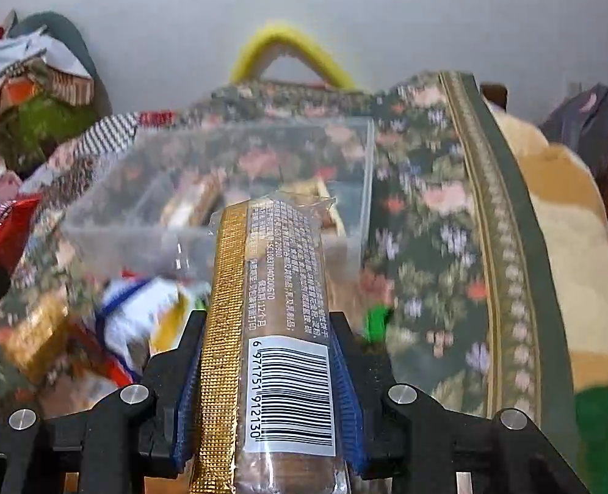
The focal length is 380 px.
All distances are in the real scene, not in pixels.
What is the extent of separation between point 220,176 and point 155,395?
1.160 ft

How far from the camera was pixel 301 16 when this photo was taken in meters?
1.239

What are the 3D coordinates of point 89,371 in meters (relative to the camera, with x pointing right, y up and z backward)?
(-0.164, -0.100, -0.249)

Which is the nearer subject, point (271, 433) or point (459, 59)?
point (271, 433)

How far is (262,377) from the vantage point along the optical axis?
3.44 inches

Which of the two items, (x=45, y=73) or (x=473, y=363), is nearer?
(x=473, y=363)

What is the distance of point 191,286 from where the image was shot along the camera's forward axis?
263mm

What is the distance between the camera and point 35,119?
1221 mm

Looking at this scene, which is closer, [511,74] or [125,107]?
[511,74]

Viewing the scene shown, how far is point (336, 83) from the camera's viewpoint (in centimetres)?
141.1

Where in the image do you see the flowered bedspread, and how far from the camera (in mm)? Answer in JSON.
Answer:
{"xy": [428, 218], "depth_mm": 331}

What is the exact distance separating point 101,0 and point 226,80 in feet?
2.300

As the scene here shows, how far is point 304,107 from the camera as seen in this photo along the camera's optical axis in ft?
2.211

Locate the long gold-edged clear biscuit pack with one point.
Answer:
[275, 352]

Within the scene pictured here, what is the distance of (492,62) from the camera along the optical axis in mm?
1237

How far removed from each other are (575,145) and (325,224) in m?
1.278

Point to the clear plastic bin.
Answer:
(353,193)

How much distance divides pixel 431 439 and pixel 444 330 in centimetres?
19.1

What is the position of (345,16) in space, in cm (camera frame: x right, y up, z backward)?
(17.4, 85.3, -121.7)

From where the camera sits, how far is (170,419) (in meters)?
0.071
